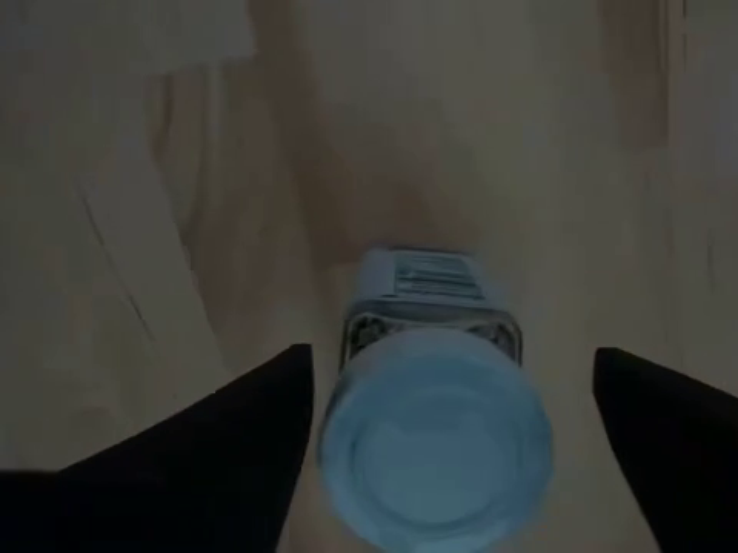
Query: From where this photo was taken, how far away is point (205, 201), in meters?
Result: I'd estimate 0.190 m.
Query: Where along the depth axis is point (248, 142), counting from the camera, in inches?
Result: Depth: 7.2 in.
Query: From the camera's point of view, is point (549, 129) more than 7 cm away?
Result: Yep
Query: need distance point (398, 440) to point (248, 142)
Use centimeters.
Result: They're about 13.1 cm apart.
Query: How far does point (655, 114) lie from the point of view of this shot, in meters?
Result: Close to 0.174 m.
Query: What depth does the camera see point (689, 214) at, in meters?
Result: Its depth is about 0.182 m.
